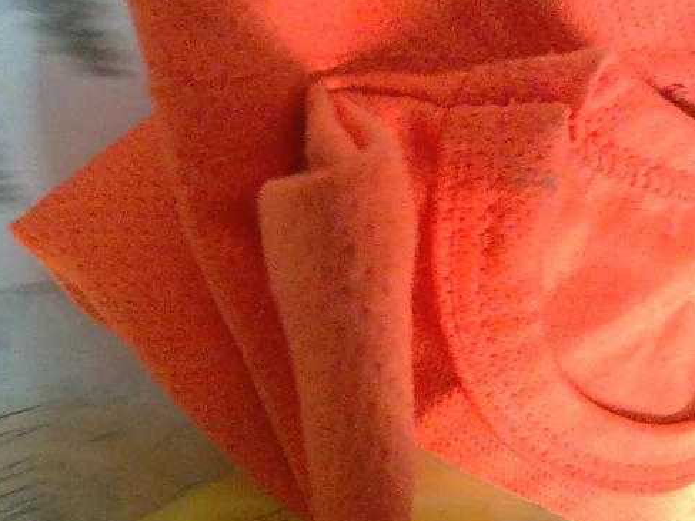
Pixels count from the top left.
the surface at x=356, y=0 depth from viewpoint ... 3 inches.
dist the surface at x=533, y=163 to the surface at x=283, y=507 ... 2 inches.
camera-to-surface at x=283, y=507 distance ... 3 inches.
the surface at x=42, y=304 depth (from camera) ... 3 inches.
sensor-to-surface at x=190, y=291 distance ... 3 inches.
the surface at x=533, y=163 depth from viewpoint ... 3 inches.
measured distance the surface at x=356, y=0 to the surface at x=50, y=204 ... 2 inches.
